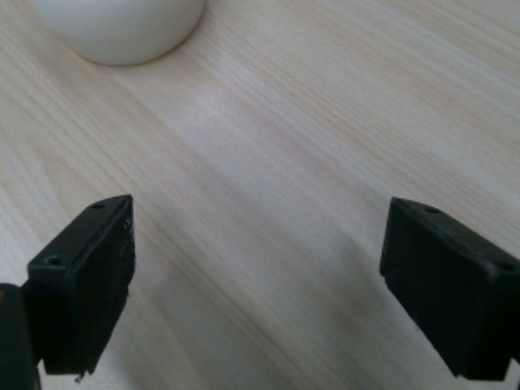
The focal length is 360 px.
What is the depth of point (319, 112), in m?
0.130
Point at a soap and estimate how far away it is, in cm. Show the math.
Location: (120, 19)
Endpoints: (47, 28), (194, 28)
Apparent size = 194 - 47 = 147 px
Real size: about 5.3 cm
Depth = focal length * real size / apparent size = 360 * 5.3 / 147 = 13.0 cm
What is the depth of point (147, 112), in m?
0.134
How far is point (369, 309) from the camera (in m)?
0.107
